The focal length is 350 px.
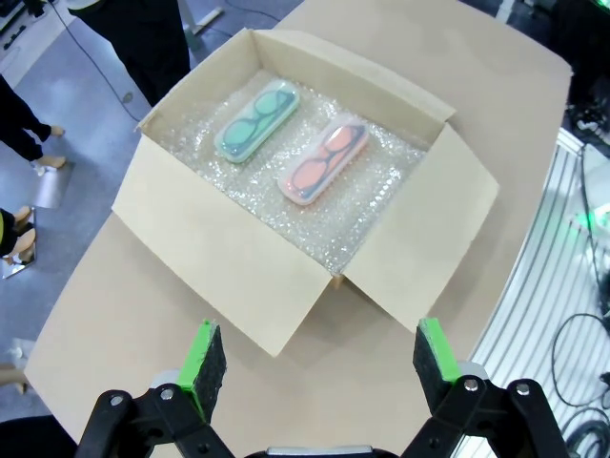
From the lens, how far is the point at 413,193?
39.0 cm

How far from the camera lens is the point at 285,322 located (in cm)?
39.3

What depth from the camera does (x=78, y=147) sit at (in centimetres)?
170.6

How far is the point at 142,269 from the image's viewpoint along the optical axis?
1.651ft

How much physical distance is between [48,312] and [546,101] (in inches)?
84.27

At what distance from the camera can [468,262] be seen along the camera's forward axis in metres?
0.465

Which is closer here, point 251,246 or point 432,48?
point 251,246

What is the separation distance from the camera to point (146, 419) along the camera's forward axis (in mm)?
85

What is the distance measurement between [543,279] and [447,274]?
36.4 centimetres

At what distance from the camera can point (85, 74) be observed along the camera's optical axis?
1909mm

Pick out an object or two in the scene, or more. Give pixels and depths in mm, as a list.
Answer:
- mint case (255, 120): 513 mm

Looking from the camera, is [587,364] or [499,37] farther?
[499,37]

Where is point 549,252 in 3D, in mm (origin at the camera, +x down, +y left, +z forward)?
(38, -516, 601)

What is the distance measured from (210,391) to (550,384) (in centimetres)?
71.0

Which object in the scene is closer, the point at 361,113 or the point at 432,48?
the point at 361,113

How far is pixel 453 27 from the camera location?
60.4 centimetres

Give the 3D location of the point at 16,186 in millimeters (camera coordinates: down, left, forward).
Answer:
(-312, 1883, 1680)

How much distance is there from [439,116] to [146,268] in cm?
49.1
